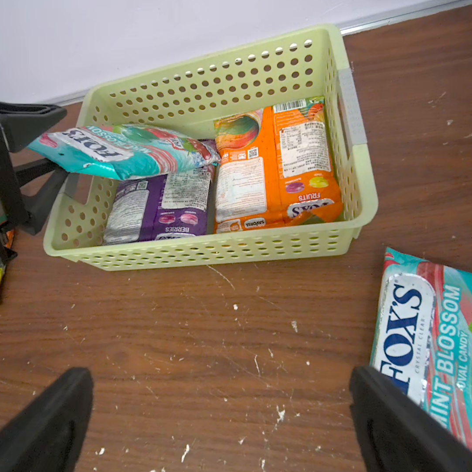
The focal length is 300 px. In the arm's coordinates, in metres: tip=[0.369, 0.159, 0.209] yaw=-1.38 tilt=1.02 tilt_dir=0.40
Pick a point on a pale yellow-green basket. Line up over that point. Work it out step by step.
Pale yellow-green basket: at (207, 248)
Where the gripper would land: (276, 396)
Gap right in the picture ≈ -0.041 m
Gap up in the picture ≈ 0.107 m
Picture right, in the arm's axes = (cos(yaw), sin(yaw)) = (cos(-1.38), sin(-1.38)) = (0.190, -0.982)
Picture up, in the arm's axes = (-sin(yaw), cos(yaw)) = (0.982, 0.190)
Move = gap right · picture right + gap up · picture up = -0.041 · (0.190, -0.982) + 0.107 · (0.982, 0.190) = (0.097, 0.061) m
Goal = tip + move = (0.369, 0.159) + (0.097, 0.061) = (0.466, 0.220) m
Length of the move = √(0.097² + 0.061²) = 0.115 m
Already lined up (within 0.02 m)? 0.115 ≥ 0.02, so no
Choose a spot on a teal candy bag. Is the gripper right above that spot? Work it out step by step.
Teal candy bag: at (129, 151)
Where the gripper would land: (276, 396)
Gap right in the picture ≈ -0.118 m
Gap up in the picture ≈ 0.207 m
Picture right, in the arm's axes = (cos(yaw), sin(yaw)) = (cos(-1.38), sin(-1.38)) = (0.190, -0.982)
Picture up, in the arm's axes = (-sin(yaw), cos(yaw)) = (0.982, 0.190)
Move = gap right · picture right + gap up · picture up = -0.118 · (0.190, -0.982) + 0.207 · (0.982, 0.190) = (0.181, 0.155) m
Goal = tip + move = (0.369, 0.159) + (0.181, 0.155) = (0.550, 0.314) m
Length of the move = √(0.181² + 0.155²) = 0.238 m
Lined up (within 0.02 m)? 0.238 ≥ 0.02, so no
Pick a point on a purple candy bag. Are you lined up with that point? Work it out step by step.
Purple candy bag: at (161, 207)
Where the gripper would land: (276, 396)
Gap right in the picture ≈ -0.101 m
Gap up in the picture ≈ 0.168 m
Picture right, in the arm's axes = (cos(yaw), sin(yaw)) = (cos(-1.38), sin(-1.38)) = (0.190, -0.982)
Picture up, in the arm's axes = (-sin(yaw), cos(yaw)) = (0.982, 0.190)
Move = gap right · picture right + gap up · picture up = -0.101 · (0.190, -0.982) + 0.168 · (0.982, 0.190) = (0.146, 0.131) m
Goal = tip + move = (0.369, 0.159) + (0.146, 0.131) = (0.515, 0.290) m
Length of the move = √(0.146² + 0.131²) = 0.196 m
Lined up (within 0.02 m)? 0.196 ≥ 0.02, so no
